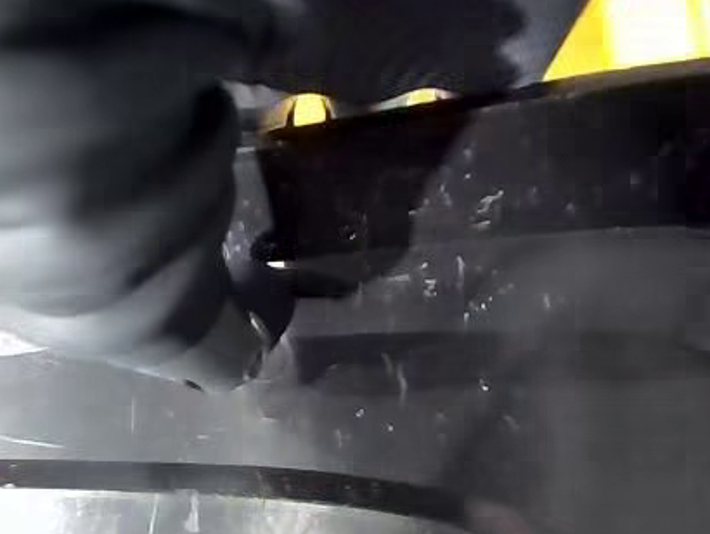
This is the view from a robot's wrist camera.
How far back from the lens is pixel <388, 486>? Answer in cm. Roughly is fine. about 11 centimeters
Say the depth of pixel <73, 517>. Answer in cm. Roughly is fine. about 12 centimeters
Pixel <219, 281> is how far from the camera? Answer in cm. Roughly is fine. about 8 centimeters
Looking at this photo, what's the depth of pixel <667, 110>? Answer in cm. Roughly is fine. about 9 centimeters
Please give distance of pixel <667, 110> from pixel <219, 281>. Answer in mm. about 76 millimeters
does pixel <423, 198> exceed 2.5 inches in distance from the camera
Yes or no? yes
